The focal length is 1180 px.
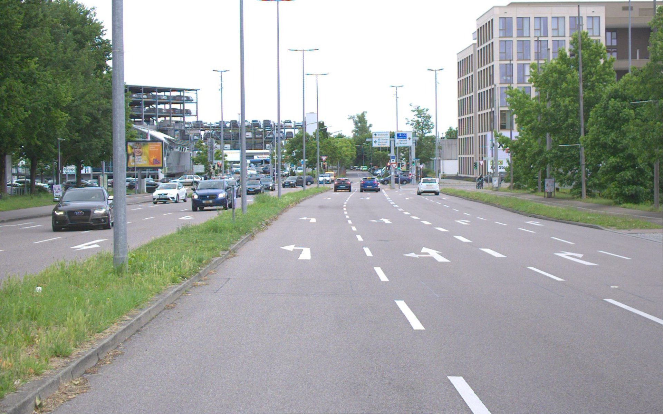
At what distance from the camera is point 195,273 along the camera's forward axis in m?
17.1

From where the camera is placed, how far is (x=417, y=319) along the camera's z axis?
13411mm

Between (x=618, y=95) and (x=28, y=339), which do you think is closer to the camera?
(x=28, y=339)

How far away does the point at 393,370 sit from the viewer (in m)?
9.90

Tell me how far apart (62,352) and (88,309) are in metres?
2.03

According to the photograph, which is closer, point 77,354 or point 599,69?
point 77,354

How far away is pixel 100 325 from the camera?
35.0ft

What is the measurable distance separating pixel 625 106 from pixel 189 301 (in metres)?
48.3

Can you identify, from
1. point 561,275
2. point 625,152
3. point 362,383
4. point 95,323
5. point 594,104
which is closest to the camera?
point 362,383

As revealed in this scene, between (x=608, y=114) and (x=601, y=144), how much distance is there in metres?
1.64

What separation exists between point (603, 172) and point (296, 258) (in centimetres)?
5335

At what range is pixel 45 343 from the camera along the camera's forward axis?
9.40 metres

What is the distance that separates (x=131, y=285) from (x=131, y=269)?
1.80 m

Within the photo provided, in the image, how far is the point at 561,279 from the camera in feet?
64.3

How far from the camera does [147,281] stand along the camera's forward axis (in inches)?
568

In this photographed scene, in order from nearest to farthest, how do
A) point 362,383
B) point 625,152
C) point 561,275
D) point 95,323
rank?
point 362,383 < point 95,323 < point 561,275 < point 625,152

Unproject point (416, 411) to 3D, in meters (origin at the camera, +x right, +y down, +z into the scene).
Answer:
(0.60, 1.43, 8.18)

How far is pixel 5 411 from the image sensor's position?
7121mm

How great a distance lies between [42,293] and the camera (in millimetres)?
13400

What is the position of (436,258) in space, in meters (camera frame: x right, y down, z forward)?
(2.20, 1.13, 24.22)

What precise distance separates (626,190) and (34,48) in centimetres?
3072

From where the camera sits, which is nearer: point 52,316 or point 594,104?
point 52,316

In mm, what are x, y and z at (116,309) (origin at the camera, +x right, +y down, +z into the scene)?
(-2121, 1059, 11821)
